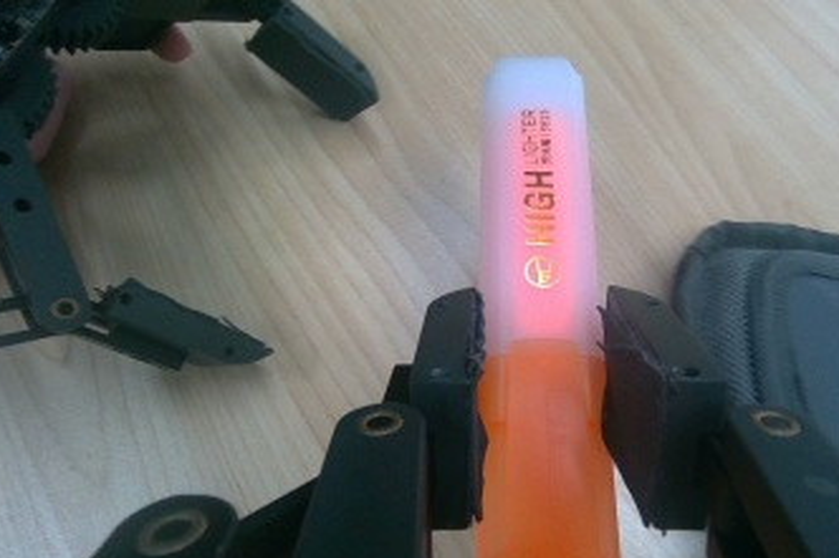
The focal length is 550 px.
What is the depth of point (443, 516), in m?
0.073
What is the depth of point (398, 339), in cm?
16.9
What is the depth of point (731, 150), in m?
0.206
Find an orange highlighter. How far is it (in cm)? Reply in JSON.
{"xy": [549, 526], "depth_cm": 7.7}
